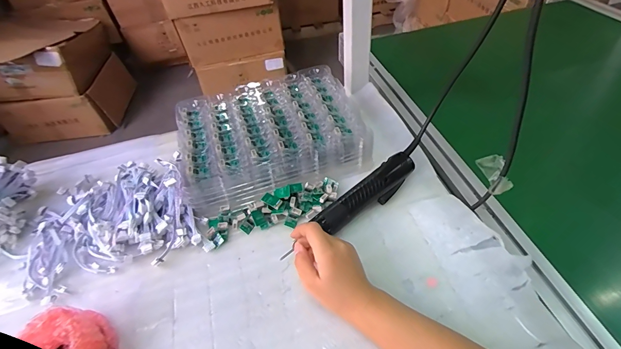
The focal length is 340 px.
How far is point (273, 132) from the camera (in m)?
0.525
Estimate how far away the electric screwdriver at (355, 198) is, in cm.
46.5
